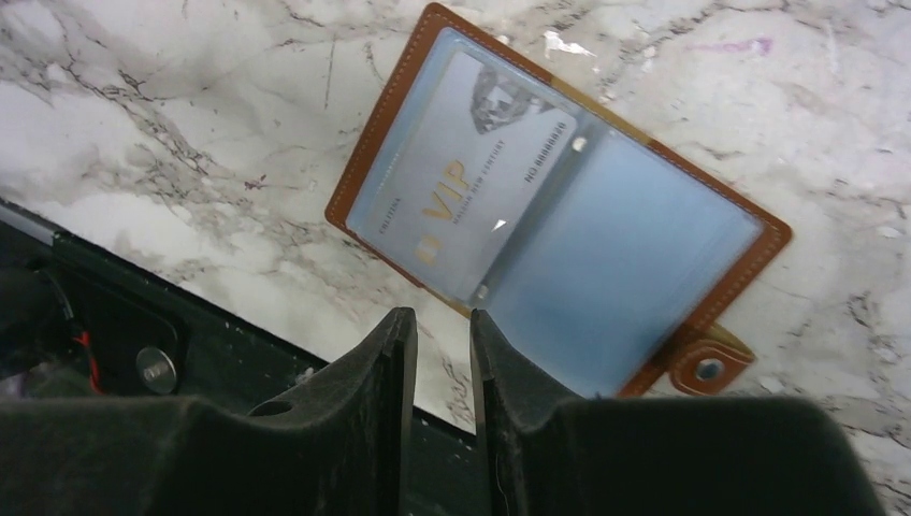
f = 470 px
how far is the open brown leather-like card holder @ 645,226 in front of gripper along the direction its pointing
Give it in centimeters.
3.7
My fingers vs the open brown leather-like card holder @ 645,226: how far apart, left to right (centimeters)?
right: 7.3
